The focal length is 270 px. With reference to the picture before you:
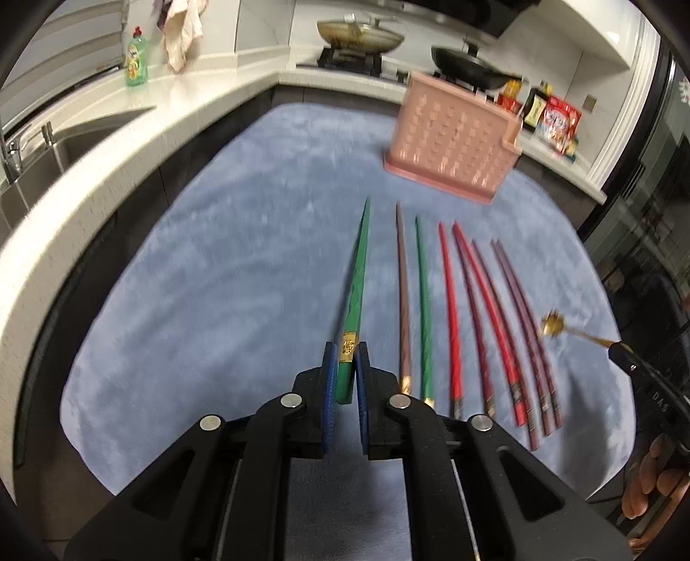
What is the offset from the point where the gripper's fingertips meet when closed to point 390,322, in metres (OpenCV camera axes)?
(0.035, -0.002, 0.070)

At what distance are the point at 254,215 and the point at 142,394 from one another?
0.618ft

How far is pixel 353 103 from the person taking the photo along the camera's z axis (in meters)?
0.624

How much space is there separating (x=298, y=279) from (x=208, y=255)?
0.272ft

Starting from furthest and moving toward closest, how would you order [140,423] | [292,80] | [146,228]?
1. [292,80]
2. [146,228]
3. [140,423]

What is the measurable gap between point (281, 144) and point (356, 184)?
5.47 inches

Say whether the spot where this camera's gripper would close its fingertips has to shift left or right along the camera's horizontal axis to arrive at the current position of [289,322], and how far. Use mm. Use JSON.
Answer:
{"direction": "left", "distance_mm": 40}

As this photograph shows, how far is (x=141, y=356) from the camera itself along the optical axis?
0.142 meters

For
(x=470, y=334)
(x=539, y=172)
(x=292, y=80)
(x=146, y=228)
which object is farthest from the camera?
(x=539, y=172)

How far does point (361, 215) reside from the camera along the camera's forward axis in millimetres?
271

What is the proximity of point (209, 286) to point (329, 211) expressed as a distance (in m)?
0.140

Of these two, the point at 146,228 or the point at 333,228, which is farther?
the point at 146,228

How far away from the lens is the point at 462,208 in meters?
0.333

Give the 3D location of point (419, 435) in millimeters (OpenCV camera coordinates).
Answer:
(20, 42, 61)

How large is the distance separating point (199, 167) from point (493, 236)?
46.8 cm

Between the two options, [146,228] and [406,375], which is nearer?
[406,375]

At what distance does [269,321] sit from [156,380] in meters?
0.095

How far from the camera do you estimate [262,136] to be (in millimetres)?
355

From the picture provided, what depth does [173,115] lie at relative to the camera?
0.263 meters

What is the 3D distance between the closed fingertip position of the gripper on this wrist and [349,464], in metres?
0.078

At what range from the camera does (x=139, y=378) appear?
133 mm

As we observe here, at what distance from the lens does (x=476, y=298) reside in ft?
0.773

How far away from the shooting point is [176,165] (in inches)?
12.00

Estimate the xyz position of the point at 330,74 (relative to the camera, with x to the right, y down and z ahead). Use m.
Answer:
(-0.040, -0.564, 0.568)

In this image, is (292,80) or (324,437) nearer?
(324,437)

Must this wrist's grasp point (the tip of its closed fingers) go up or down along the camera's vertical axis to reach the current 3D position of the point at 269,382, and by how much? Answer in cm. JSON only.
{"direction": "down", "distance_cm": 3.0}

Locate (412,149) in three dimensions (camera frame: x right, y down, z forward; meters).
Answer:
(0.090, -0.176, 0.319)
